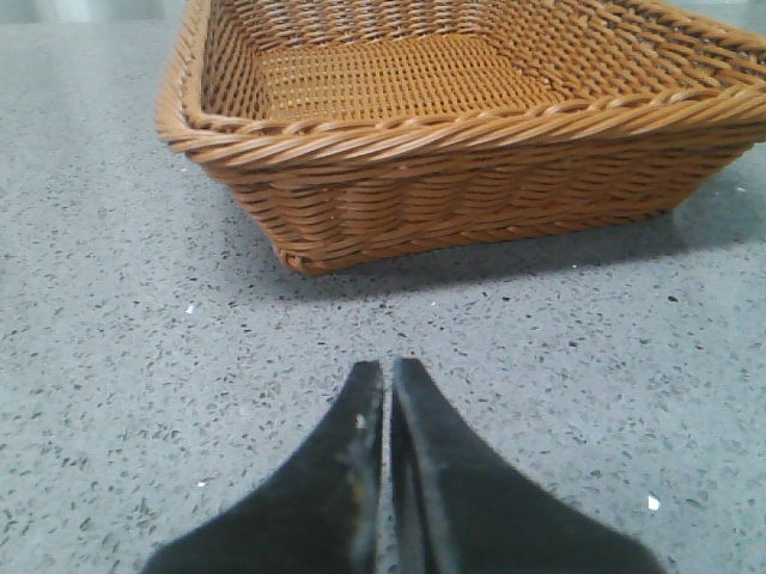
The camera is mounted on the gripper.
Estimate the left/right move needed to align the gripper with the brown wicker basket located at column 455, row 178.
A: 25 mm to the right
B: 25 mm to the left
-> A
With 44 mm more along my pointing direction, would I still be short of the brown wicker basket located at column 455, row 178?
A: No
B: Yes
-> B
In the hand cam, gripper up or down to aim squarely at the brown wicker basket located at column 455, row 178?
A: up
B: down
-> A
